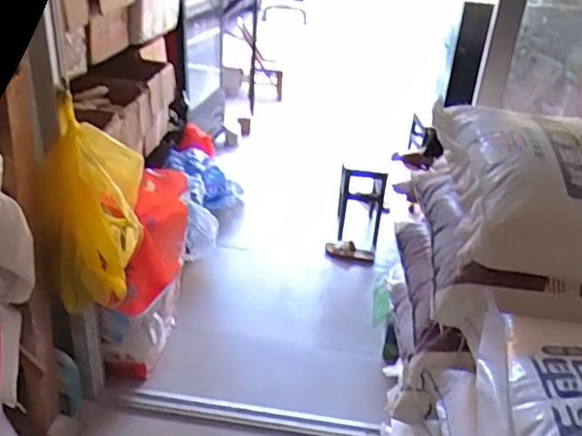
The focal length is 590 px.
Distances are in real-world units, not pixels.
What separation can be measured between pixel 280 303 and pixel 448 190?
1.255m

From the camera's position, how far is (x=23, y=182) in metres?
1.278

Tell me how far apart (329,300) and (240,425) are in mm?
621

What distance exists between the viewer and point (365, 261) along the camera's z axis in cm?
249.5

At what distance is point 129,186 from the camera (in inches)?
60.30

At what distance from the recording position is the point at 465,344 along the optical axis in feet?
3.221

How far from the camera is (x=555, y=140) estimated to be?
1.027 m

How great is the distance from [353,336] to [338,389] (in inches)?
8.57

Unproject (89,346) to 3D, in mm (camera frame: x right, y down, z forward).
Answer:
(-597, 381, 1750)

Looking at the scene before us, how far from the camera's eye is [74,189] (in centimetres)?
142.6

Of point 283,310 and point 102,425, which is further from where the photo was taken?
point 283,310

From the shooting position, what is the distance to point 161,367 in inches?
83.11

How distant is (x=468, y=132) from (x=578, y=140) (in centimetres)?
18.3

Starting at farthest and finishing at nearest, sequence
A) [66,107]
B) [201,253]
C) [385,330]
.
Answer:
1. [201,253]
2. [385,330]
3. [66,107]

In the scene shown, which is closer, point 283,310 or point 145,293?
point 145,293

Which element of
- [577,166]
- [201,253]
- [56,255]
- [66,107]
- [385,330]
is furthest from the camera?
[201,253]

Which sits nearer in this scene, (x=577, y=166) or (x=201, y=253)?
(x=577, y=166)

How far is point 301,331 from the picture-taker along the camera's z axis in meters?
2.156

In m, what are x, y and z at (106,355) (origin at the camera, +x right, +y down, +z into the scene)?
(-0.561, 0.417, 1.791)

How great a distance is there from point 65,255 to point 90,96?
2.000 feet

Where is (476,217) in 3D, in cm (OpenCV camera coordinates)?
(29.0, -0.1, 92.1)

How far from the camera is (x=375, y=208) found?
2.866m

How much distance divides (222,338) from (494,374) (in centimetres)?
148.2
